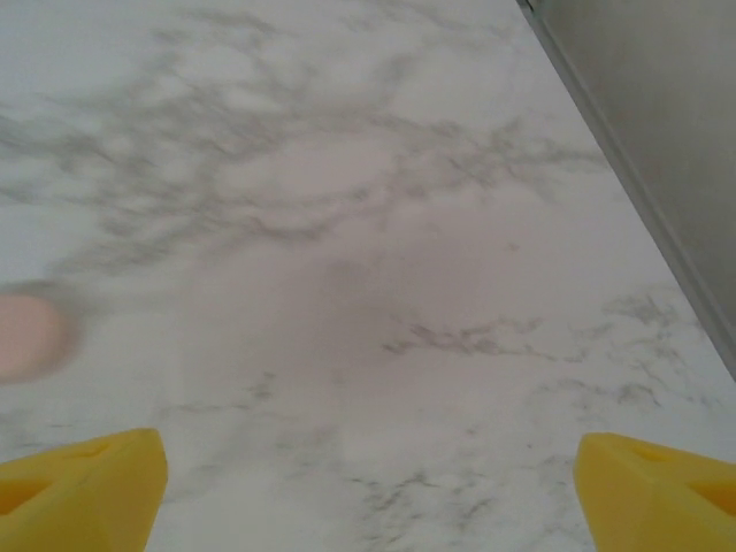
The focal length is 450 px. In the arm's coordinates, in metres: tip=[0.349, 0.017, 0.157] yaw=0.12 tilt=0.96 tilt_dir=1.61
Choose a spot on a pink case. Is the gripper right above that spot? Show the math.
Pink case: at (29, 334)
Going straight down, the gripper lands at: (343, 488)
Error right in the image ≈ -0.150 m
Error up in the image ≈ 0.062 m
Image right, in the arm's axes = (cos(yaw), sin(yaw)) = (cos(0.12), sin(0.12)) = (0.993, 0.120)
Image up, in the arm's axes = (-sin(yaw), cos(yaw)) = (-0.120, 0.993)
Move = error right · image right + error up · image up = -0.150 · (0.993, 0.120) + 0.062 · (-0.120, 0.993) = (-0.156, 0.044) m
Goal = tip + move = (0.349, 0.017) + (-0.156, 0.044) = (0.193, 0.061) m
Distance to move = √((-0.156)² + 0.044²) = 0.162 m
Lined up (within 0.02 m)? 0.162 ≥ 0.02, so no
